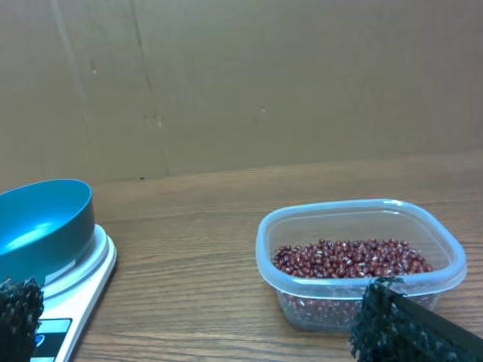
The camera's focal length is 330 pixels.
| axial distance tip to the blue bowl at 48,217 | 30.7 cm. |
| axial distance tip to the white scale at 75,286 | 20.3 cm. |
| lateral correction for the white scale at 75,286 | Left. |
